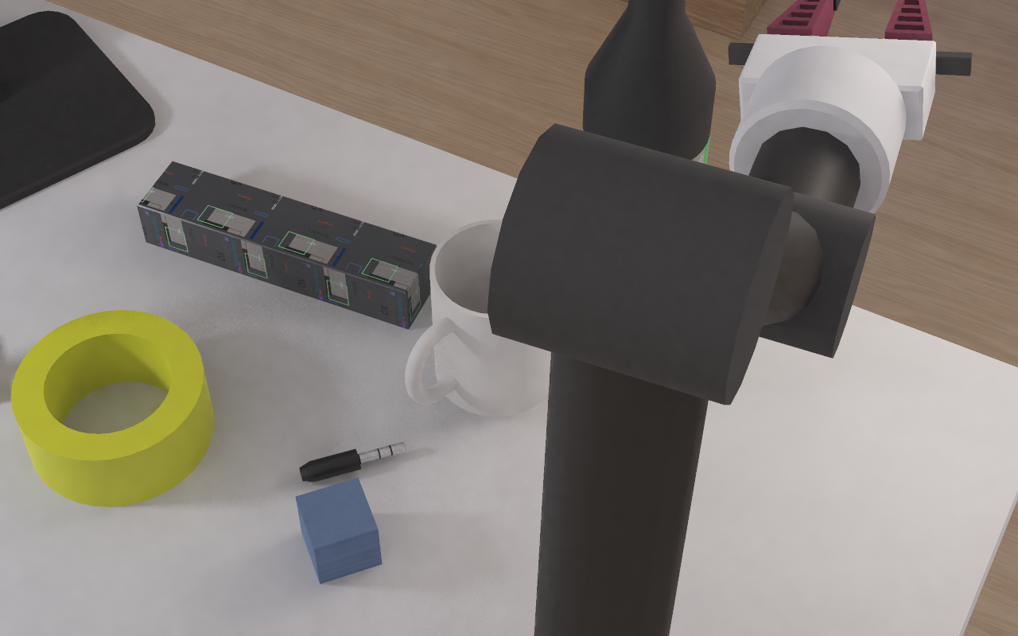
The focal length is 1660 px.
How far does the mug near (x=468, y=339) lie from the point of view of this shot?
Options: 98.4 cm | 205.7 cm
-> 98.4 cm
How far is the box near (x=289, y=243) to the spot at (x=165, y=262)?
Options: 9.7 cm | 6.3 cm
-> 9.7 cm
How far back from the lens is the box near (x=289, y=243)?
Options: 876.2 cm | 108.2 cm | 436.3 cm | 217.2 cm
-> 108.2 cm
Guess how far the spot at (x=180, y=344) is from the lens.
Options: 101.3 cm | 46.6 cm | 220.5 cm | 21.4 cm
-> 101.3 cm
